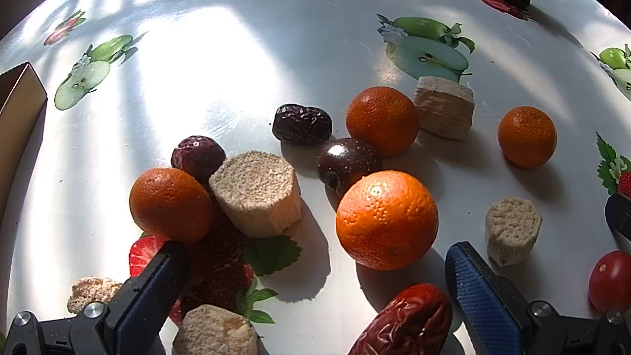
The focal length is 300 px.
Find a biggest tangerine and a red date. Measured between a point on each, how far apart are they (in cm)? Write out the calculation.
Biggest tangerine: at (387, 216), depth ≈ 8.9 cm
Red date: at (395, 352), depth ≈ 7.4 cm
Offset in the image plane ≈ 4.0 cm
Depth offset = 8.9 - 7.4 = 1.5 cm
Distance = √(offset in the image plane² + depth offset²) = √(4.0² + 1.5²) = 4.3 cm
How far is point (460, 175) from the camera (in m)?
0.134
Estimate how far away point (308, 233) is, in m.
0.119
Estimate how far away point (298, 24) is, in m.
0.210
